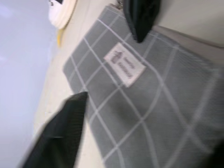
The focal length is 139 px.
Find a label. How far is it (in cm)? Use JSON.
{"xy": [125, 64], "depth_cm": 13.4}
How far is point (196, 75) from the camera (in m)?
0.080
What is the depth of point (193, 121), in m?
0.074
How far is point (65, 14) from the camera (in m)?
0.438
